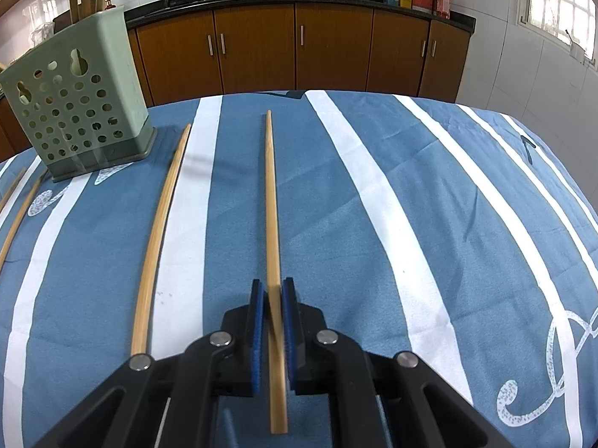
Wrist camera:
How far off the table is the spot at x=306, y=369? It's 1.6 inches up.
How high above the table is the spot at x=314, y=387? Its height is 1.5 inches.
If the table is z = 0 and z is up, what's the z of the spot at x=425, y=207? It's 0.0 inches up.
